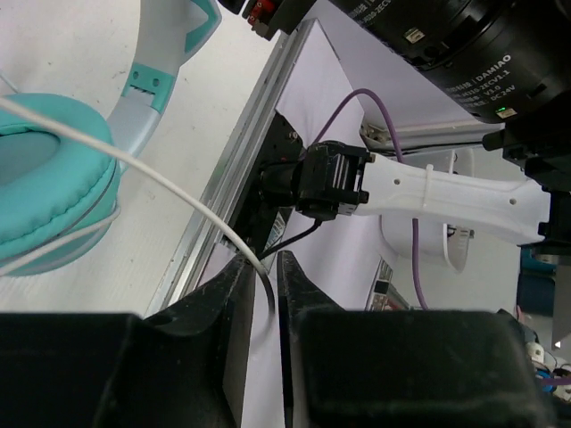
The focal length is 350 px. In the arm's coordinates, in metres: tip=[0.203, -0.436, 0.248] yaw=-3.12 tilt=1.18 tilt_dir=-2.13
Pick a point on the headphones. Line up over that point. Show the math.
Headphones: pixel (40, 201)
Going straight down, the gripper lands at: (52, 237)
Offset right in the image ≈ -0.068 m
Offset up in the image ≈ 0.022 m
Image right, in the arm's axes = (cos(yaw), sin(yaw)) = (cos(-3.12), sin(-3.12)) = (-1.000, -0.022)
Image up, in the arm's axes = (-sin(yaw), cos(yaw)) = (0.022, -1.000)
Move = offset right · image right + offset up · image up = -0.068 · (-1.000, -0.022) + 0.022 · (0.022, -1.000) = (0.068, -0.021) m
Goal = tip + move = (0.203, -0.436) + (0.068, -0.021) = (0.271, -0.457) m
Distance to move = √(0.068² + (-0.021)²) = 0.071 m
Lined up before the move (within 0.02 m)? 0.071 ≥ 0.02, so no
